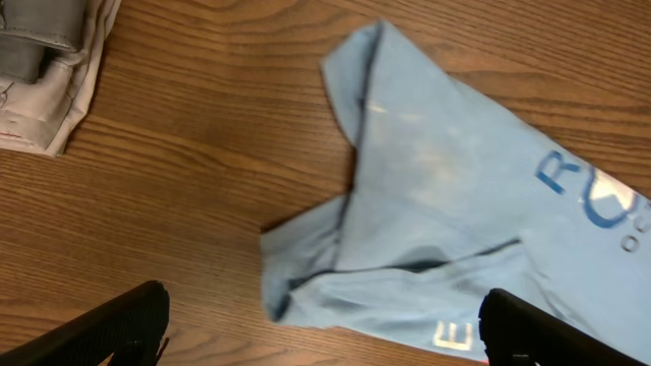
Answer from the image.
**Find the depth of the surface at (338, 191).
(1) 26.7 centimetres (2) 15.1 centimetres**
(1) 26.7 centimetres

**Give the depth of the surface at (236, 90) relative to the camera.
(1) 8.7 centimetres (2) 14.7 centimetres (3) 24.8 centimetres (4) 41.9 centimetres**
(3) 24.8 centimetres

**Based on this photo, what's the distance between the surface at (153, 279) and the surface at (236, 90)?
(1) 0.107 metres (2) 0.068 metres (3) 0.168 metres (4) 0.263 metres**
(3) 0.168 metres

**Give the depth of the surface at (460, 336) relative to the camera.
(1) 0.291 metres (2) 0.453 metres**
(1) 0.291 metres

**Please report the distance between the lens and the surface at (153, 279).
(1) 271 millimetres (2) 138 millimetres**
(1) 271 millimetres

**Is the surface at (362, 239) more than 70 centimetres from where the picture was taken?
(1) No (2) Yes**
(1) No

